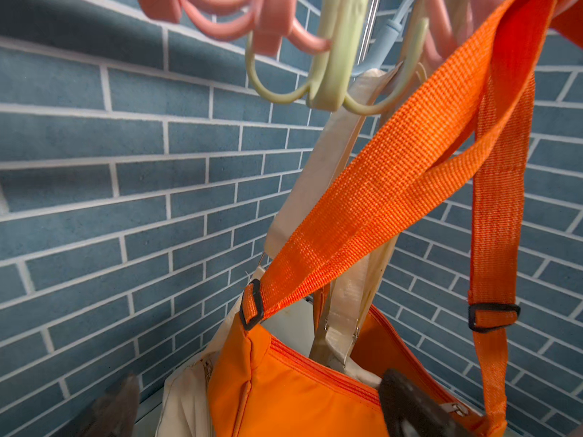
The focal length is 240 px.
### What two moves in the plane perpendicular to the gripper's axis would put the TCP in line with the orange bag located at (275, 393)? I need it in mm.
16 mm right, then 144 mm down

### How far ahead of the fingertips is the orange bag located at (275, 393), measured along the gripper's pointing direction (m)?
0.082 m

